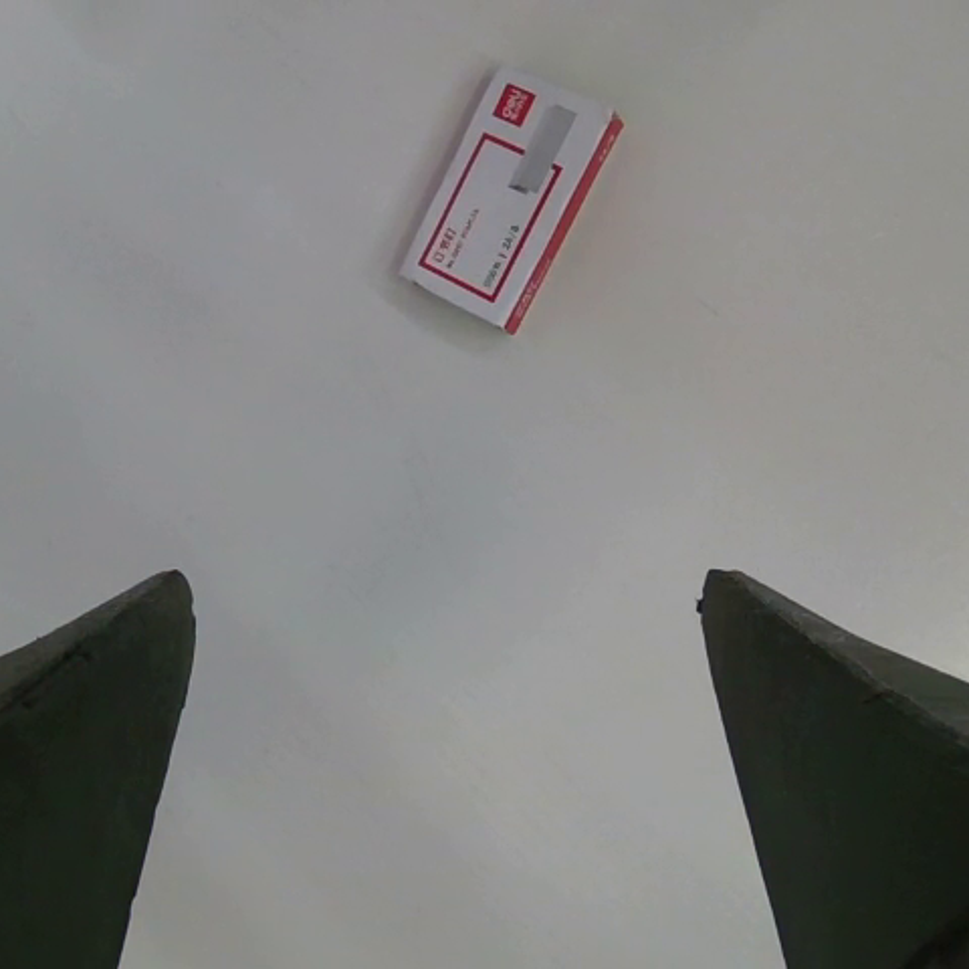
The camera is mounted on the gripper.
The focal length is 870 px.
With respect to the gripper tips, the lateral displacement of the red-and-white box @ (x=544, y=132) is 1.1 in right.
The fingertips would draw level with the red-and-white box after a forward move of 6.2 in.
